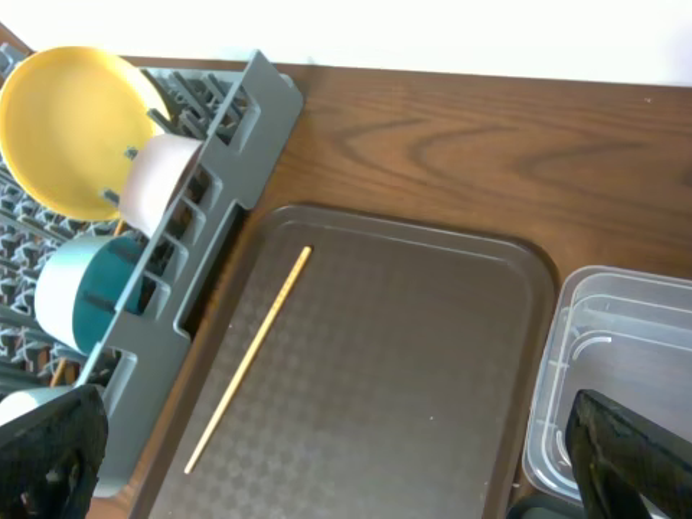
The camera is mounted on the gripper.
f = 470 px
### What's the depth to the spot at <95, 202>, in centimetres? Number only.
50.5

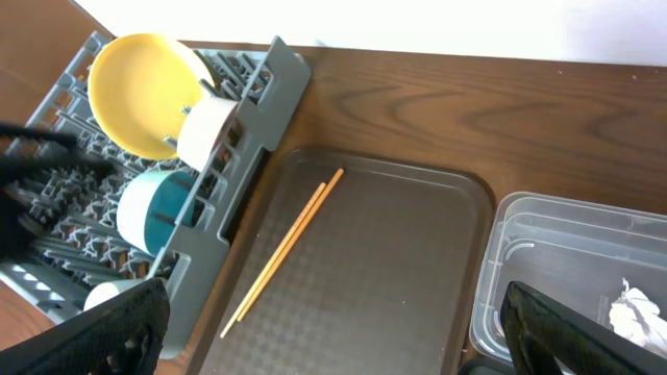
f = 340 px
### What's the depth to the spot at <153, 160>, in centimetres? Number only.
59.1

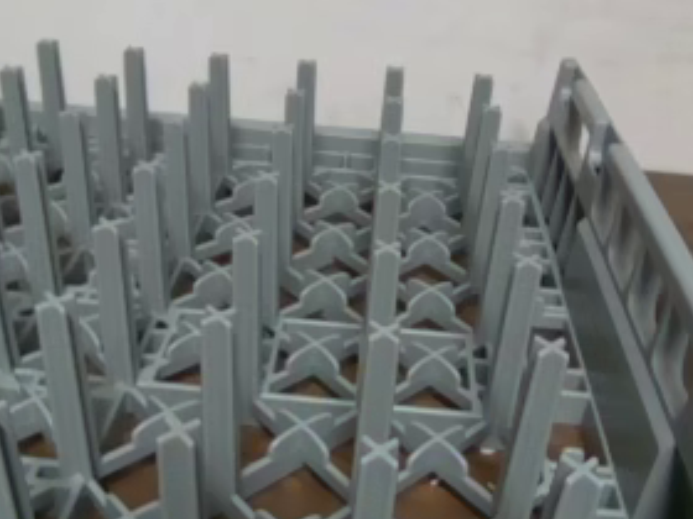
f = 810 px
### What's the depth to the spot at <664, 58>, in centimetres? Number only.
57.2

